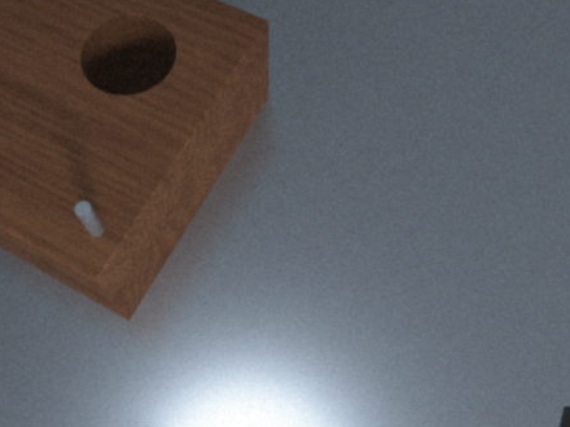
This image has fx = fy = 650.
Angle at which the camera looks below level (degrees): 67
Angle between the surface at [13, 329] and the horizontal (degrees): 0
